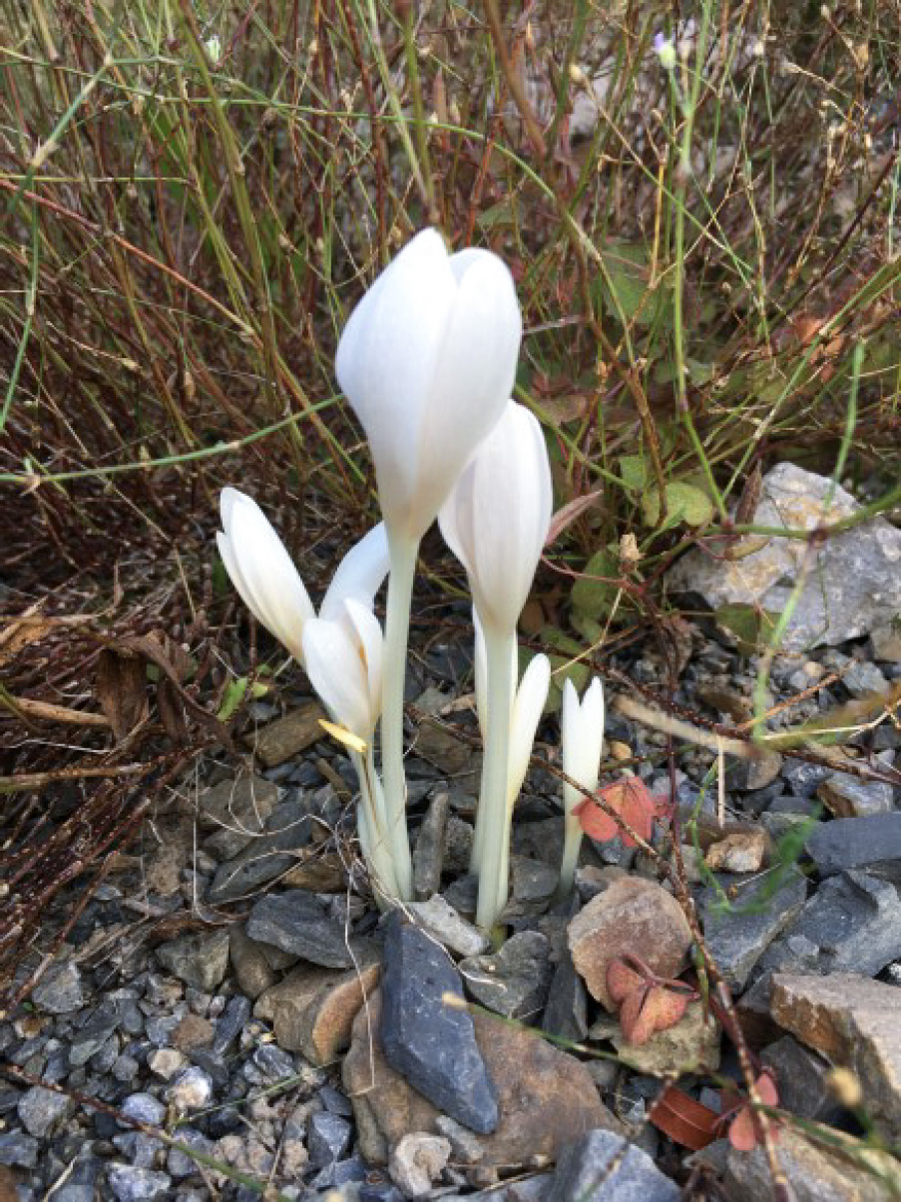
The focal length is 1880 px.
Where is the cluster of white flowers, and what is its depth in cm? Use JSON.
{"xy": [484, 518], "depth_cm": 40.4}
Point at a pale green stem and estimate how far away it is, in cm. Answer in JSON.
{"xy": [396, 703], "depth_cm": 43.9}
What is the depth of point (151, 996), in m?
0.482
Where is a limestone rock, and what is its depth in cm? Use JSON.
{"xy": [628, 932], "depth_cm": 45.1}
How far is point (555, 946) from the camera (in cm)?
46.9
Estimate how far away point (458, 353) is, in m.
0.369
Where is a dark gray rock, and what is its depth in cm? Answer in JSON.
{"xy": [433, 1029], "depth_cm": 43.9}
